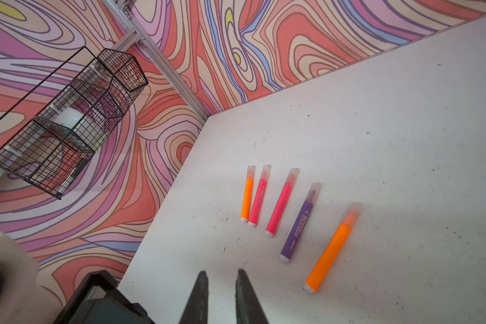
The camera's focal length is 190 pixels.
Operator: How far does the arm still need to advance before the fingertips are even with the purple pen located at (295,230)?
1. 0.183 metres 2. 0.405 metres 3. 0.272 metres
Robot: 1. 0.183 metres
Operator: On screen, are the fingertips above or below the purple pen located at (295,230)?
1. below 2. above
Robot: 1. below
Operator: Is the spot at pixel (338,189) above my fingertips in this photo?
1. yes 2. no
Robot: 1. yes
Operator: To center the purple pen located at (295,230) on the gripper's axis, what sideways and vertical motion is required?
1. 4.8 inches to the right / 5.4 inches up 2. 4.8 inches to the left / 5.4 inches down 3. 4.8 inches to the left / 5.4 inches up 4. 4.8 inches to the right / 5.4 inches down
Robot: 4. 4.8 inches to the right / 5.4 inches down
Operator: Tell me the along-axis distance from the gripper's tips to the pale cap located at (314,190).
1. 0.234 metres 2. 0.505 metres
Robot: 1. 0.234 metres
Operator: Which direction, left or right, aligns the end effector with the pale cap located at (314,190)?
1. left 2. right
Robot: 2. right
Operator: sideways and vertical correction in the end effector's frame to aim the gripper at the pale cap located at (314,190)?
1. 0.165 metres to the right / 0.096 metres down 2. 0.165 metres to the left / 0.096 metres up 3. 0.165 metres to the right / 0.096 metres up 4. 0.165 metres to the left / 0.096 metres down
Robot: 1. 0.165 metres to the right / 0.096 metres down
